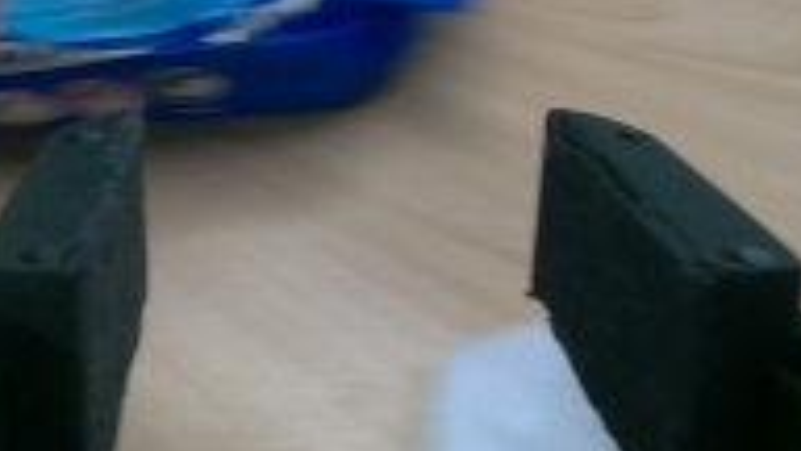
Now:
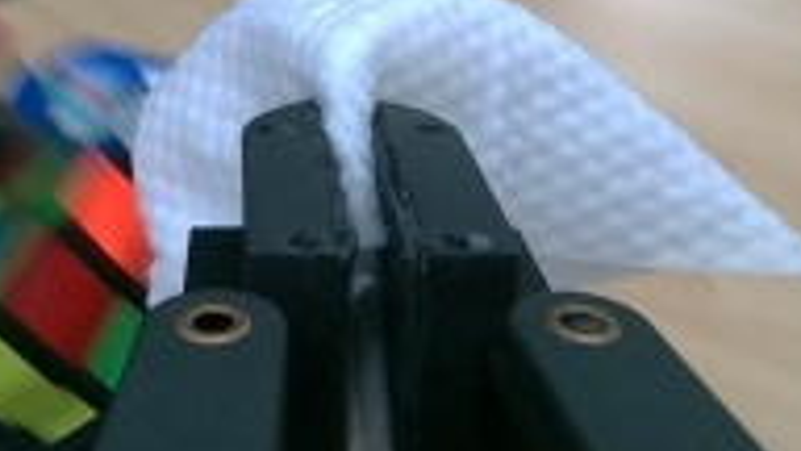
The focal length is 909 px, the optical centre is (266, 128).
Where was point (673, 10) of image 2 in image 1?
out of view
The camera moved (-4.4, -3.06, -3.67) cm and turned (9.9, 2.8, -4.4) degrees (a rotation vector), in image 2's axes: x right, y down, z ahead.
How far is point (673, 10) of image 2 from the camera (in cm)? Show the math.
In image 1: out of view, so can't triangulate
Depth ≈ 45.0 cm
